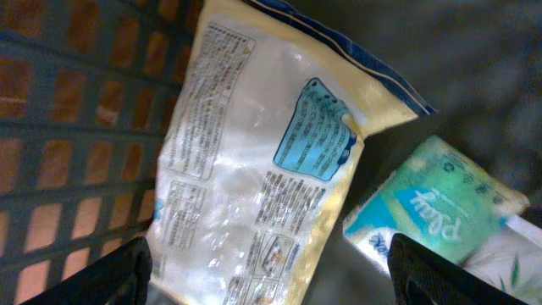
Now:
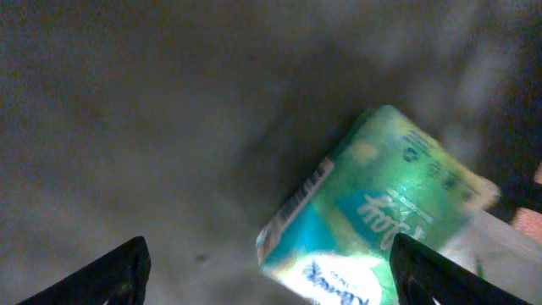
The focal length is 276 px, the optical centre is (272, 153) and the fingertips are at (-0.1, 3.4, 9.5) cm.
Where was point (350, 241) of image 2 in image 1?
[405, 222]
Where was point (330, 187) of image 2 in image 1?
[392, 184]
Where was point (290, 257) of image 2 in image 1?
[362, 230]
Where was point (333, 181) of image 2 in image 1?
[394, 180]
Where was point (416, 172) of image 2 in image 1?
[453, 179]
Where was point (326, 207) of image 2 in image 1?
[388, 197]
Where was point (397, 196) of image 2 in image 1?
[440, 194]
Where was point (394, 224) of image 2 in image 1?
[438, 214]
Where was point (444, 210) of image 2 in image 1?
[477, 208]
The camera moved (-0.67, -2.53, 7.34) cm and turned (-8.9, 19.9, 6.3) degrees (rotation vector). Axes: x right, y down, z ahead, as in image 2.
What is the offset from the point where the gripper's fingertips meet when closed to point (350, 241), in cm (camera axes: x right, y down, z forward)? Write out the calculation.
Match in image 1: (405, 222)
Lens distortion: small
With the camera's turn undone = (405, 222) rotated by (8.9, -19.9, -6.3) degrees = (302, 165)
Disparity in y = 165 - 241 = -76 px
Pixels from centre = 165 - 153 = 12 px
Depth = (focal length * move down - pixels from centre * move ahead) / disparity = (276 * (-2.53) - 12 * 7.34) / (-76) = (-698.28 - 88.08) / (-76) = -786.36 / (-76) = 10.3 cm
Right of the camera = (x - centre x) * depth / focal length = (350 - 272) * 10.3 / 276 = 2.9 cm
Down from the camera = (y - centre y) * depth / focal length = (241 - 153) * 10.3 / 276 = 3.3 cm
Offset = (right, down, depth) - fingertips = (2.9, 3.3, 10.3) - (-0.1, 3.4, 9.5) = (3.0, -0.1, 0.8) cm
Between the fingers? maybe
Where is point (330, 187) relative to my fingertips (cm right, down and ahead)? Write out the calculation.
Match in image 1: (392, 184)
Lens distortion: small
With the camera's turn undone = (392, 184) rotated by (8.9, -19.9, -6.3) degrees = (289, 133)
Disparity in y = 133 - 187 = -54 px
Pixels from centre = 133 - 153 = -20 px
Depth = (focal length * move down - pixels from centre * move ahead) / disparity = (276 * (-2.53) - (-20) * 7.34) / (-54) = (-698.28 - (-146.8)) / (-54) = -551.48 / (-54) = 10.2 cm
Right of the camera = (x - centre x) * depth / focal length = (330 - 272) * 10.2 / 276 = 2.1 cm
Down from the camera = (y - centre y) * depth / focal length = (187 - 153) * 10.2 / 276 = 1.3 cm
Offset = (right, down, depth) - fingertips = (2.1, 1.3, 10.2) - (-0.1, 3.4, 9.5) = (2.2, -2.1, 0.7) cm
Between the fingers? no
